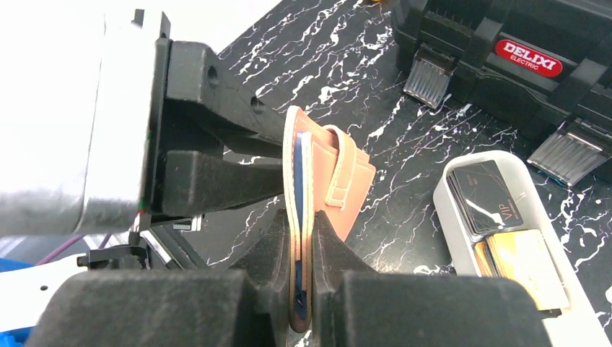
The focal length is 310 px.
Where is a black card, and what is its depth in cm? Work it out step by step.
Location: (494, 216)
Endpoints: (476, 163), (498, 230)
Size in pixels = √((498 - 476)² + (230 - 163)²) = 71 px
Actual size ≈ 8.9 cm
Depth = focal length · actual size / size in pixels = 310 · 8.9 / 71 = 38.9 cm
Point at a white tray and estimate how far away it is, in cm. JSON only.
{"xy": [574, 329], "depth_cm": 34.1}
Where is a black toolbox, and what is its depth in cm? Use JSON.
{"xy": [515, 54], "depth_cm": 39.1}
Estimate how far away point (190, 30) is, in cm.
59.5
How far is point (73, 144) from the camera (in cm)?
8.8
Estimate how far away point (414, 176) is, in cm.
49.0
